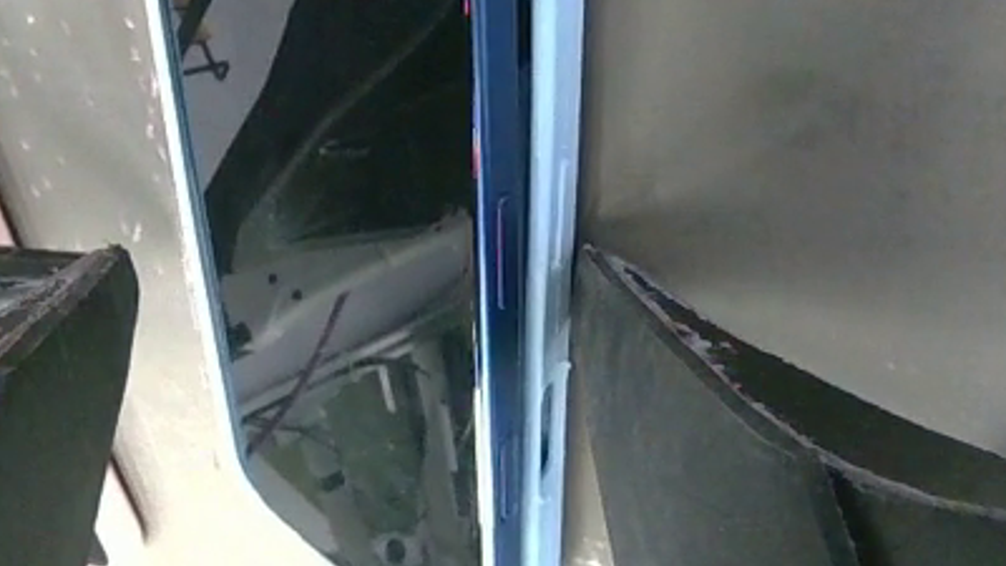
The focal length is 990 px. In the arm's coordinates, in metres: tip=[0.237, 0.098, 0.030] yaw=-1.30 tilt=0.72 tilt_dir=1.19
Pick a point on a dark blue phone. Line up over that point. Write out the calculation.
Dark blue phone: pixel (330, 205)
Spot straight below the gripper: (361, 265)
Gap right in the picture ≈ -0.006 m
Gap up in the picture ≈ 0.008 m
Picture right, in the arm's axes = (cos(yaw), sin(yaw)) = (cos(-1.30), sin(-1.30)) = (0.267, -0.964)
Picture up, in the arm's axes = (-sin(yaw), cos(yaw)) = (0.964, 0.267)
Move = gap right × picture right + gap up × picture up = -0.006 × (0.267, -0.964) + 0.008 × (0.964, 0.267) = (0.006, 0.008) m
Target = tip + move = (0.237, 0.098) + (0.006, 0.008) = (0.243, 0.106) m
Length of the move = √(0.006² + 0.008²) = 0.010 m
Lined up already (within 0.02 m)? 0.010 < 0.02, so yes
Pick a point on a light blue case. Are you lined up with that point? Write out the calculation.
Light blue case: pixel (557, 28)
Spot straight below the gripper: (361, 265)
Gap right in the picture ≈ 0.025 m
Gap up in the picture ≈ 0.042 m
Picture right, in the arm's axes = (cos(yaw), sin(yaw)) = (cos(-1.30), sin(-1.30)) = (0.267, -0.964)
Picture up, in the arm's axes = (-sin(yaw), cos(yaw)) = (0.964, 0.267)
Move = gap right × picture right + gap up × picture up = 0.025 × (0.267, -0.964) + 0.042 × (0.964, 0.267) = (0.047, -0.013) m
Target = tip + move = (0.237, 0.098) + (0.047, -0.013) = (0.284, 0.085) m
Length of the move = √(0.047² + (-0.013)²) = 0.049 m
Lined up (within 0.02 m)? 0.049 ≥ 0.02, so no
